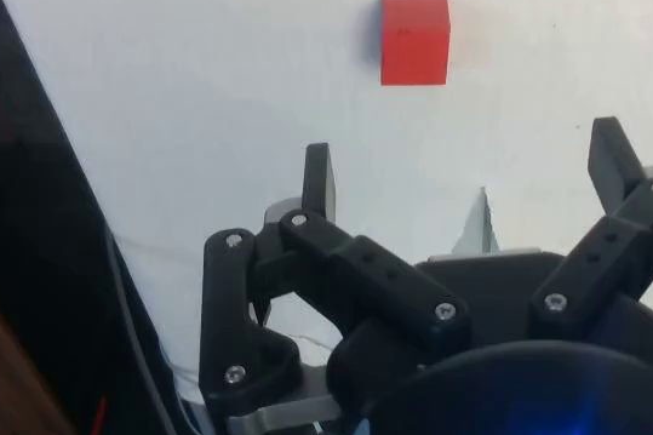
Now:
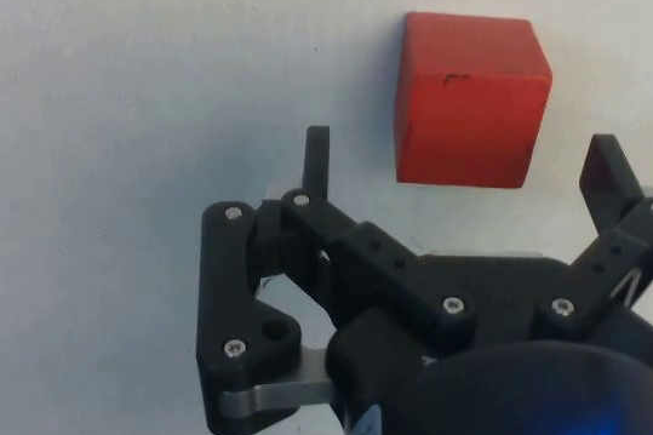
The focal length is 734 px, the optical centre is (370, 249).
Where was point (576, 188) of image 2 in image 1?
[490, 83]
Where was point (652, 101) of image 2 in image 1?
[522, 31]
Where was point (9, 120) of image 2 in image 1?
[181, 65]
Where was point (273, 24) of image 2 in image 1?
[314, 6]
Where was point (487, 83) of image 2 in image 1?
[418, 32]
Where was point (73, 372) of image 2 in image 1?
[214, 211]
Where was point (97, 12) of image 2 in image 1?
[225, 6]
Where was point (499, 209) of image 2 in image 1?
[448, 98]
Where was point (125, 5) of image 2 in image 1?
[239, 2]
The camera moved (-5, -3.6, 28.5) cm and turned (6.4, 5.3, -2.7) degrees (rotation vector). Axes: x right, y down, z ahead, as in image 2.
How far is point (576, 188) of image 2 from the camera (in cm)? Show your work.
In image 1: (490, 83)
Lens distortion: small
Corrected for the turn = (490, 83) rotated by (-6.4, -5.3, 2.7) degrees = (425, 173)
Shift in x = 425 - 576 = -151 px
Pixels from centre = 425 - 370 = 55 px
Depth = (focal length * move right - pixels from centre * move ahead) / shift = (734 * (-5) - 55 * 28.5) / (-151) = (-3670 - 1567.5) / (-151) = -5237.5 / (-151) = 34.7 cm
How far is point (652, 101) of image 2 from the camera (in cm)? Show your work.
In image 1: (522, 31)
Lens distortion: small
Corrected for the turn = (522, 31) rotated by (-6.4, -5.3, 2.7) degrees = (457, 126)
Shift in x = 457 - 652 = -195 px
Pixels from centre = 457 - 370 = 87 px
Depth = (focal length * move right - pixels from centre * move ahead) / shift = (734 * (-5) - 87 * 28.5) / (-195) = (-3670 - 2479.5) / (-195) = -6149.5 / (-195) = 31.5 cm
